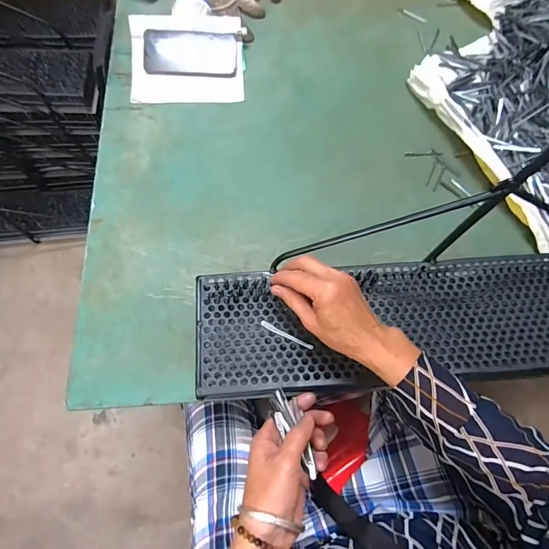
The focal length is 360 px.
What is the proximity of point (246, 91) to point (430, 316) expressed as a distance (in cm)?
49.7

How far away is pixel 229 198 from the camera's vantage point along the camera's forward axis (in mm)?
571

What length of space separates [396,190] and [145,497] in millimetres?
979

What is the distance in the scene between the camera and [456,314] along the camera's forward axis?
0.46 meters

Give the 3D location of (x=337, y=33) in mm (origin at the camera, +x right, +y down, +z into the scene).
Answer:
(118, -453, 685)

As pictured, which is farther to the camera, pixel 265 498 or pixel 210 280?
pixel 210 280

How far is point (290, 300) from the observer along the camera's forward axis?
15.29 inches

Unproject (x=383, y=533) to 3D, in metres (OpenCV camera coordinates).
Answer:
(0.117, 0.278, 0.390)

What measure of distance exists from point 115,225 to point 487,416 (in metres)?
0.52

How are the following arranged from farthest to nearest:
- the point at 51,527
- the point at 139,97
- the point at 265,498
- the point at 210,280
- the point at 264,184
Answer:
1. the point at 51,527
2. the point at 139,97
3. the point at 264,184
4. the point at 210,280
5. the point at 265,498

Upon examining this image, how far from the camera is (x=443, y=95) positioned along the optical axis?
633mm

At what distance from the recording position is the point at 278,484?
0.31 m

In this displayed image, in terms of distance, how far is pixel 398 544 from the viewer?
380 mm

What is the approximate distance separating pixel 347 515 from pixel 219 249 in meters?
0.38

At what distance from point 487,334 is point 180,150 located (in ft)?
1.71

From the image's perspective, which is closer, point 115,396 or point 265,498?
point 265,498

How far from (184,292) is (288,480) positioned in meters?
0.28

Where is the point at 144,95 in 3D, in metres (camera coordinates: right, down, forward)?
(-0.229, -0.315, 0.642)

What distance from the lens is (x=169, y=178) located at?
22.62 inches

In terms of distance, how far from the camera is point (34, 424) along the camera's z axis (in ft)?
3.31

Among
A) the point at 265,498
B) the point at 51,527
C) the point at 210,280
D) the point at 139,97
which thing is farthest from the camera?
the point at 51,527

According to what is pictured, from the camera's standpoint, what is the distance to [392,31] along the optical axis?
0.72 meters

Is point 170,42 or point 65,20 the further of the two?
point 65,20
